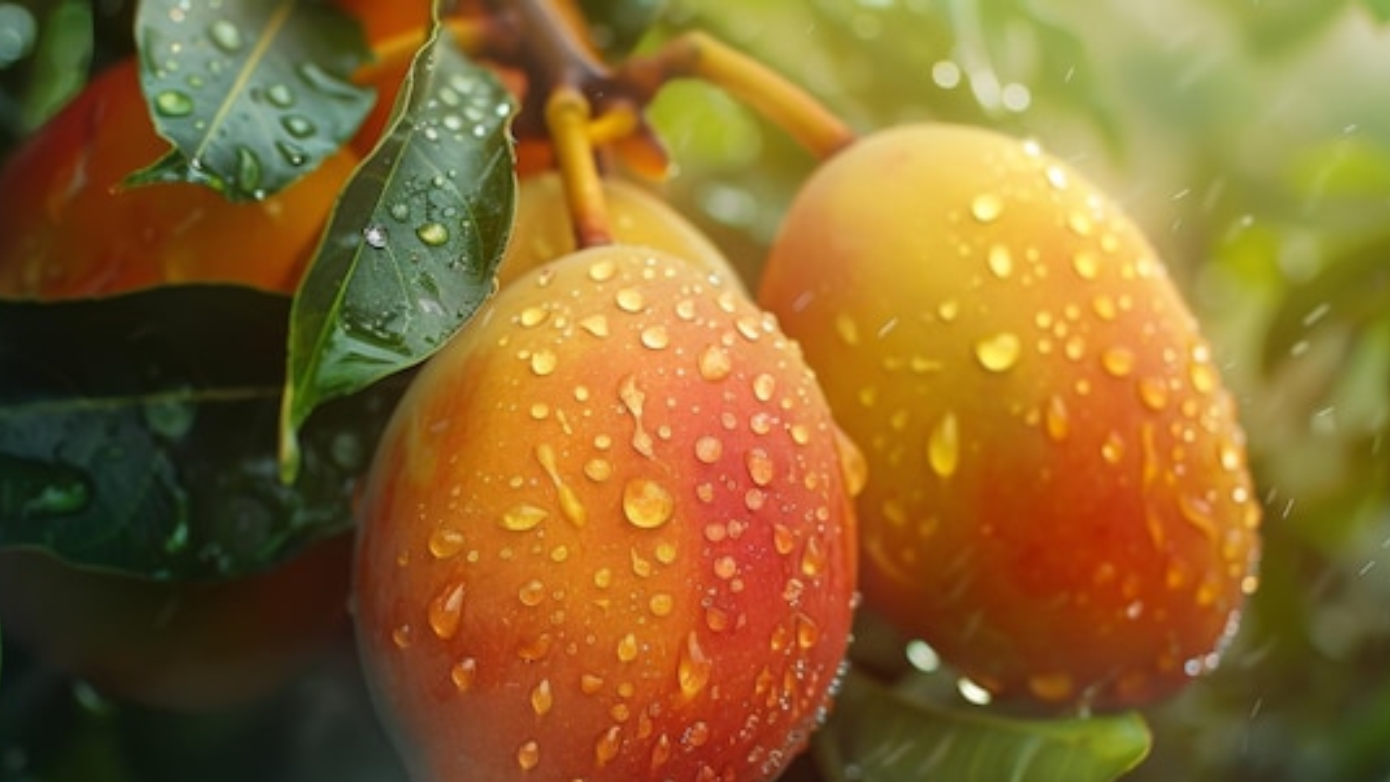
**Who's closer to the camera, the brown stem at (744, 87) or the yellow and red mango at (604, 570)?**
the yellow and red mango

**I need the width of the brown stem at (744, 87).**
0.8 cm

**Can you estimate how far the brown stem at (744, 87) is from the fruit stalk at (578, 167)?**
6.2 cm

**Any idea how wide the fruit stalk at (578, 167) is?**
0.6 cm

**The brown stem at (744, 87), length end to end?**
4.7 cm

**Let me know the depth of the fruit stalk at (578, 167).**
50.9 cm

**Need to know how long the fruit stalk at (578, 167) is before moving on.**
2.9 cm

